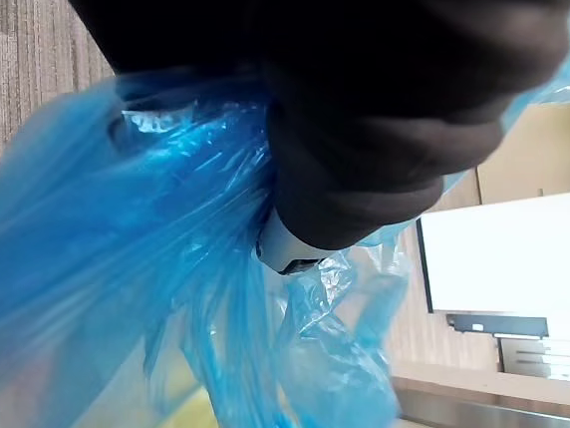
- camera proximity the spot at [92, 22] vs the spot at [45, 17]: The spot at [92, 22]
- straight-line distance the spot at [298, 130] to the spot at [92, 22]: 8.9 centimetres
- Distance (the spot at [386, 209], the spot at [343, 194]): 1.5 centimetres
